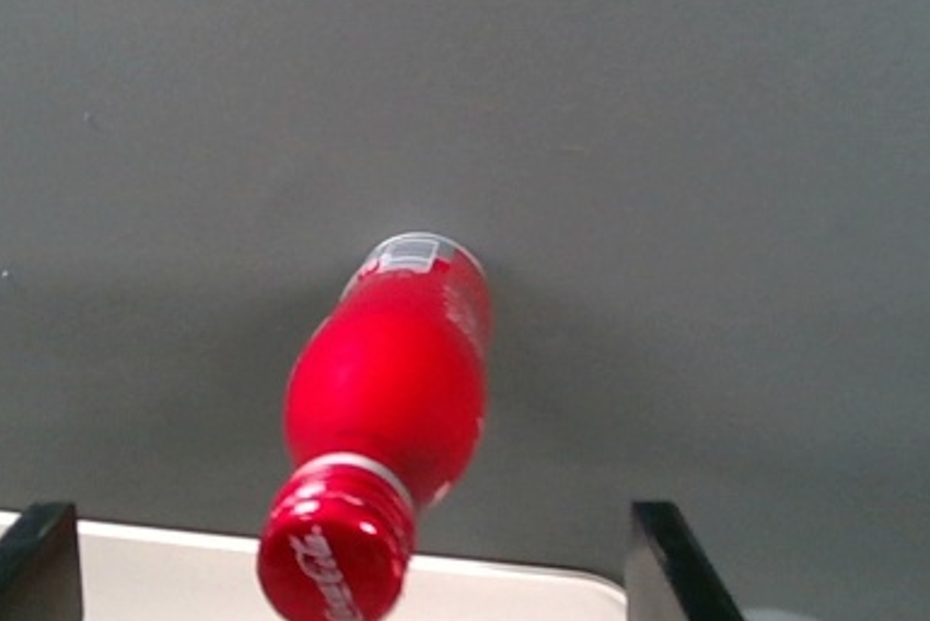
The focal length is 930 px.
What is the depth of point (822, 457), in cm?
34.7
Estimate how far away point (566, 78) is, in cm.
33.5
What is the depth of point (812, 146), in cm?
33.1
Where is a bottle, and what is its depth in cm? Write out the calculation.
Location: (382, 402)
Edge pixels: (289, 390), (459, 475)
Size in pixels = sqrt((459 - 289)^2 + (475 - 390)^2) = 190 px
True size: about 4.5 cm
Depth = focal length * true size / size in pixels = 930 * 4.5 / 190 = 22.0 cm
